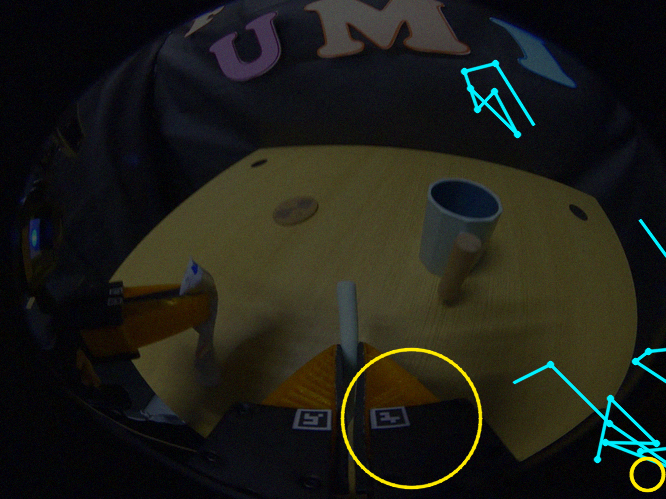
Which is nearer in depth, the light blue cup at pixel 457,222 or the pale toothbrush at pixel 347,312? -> the pale toothbrush
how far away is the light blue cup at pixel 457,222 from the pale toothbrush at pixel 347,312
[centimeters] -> around 13.4 centimetres
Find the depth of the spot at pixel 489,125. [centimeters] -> around 34.4 centimetres
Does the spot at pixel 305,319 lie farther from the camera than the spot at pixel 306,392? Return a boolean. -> true
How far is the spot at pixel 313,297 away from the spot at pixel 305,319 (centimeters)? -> around 3.3 centimetres
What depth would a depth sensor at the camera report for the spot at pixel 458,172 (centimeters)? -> around 41.3 centimetres
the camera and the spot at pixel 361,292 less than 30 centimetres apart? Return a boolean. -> true
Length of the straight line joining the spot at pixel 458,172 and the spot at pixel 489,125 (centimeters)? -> around 17.4 centimetres
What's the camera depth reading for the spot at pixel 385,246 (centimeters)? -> around 29.6 centimetres
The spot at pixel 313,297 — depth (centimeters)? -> around 25.5 centimetres
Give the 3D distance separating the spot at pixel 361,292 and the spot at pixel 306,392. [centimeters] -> around 17.3 centimetres
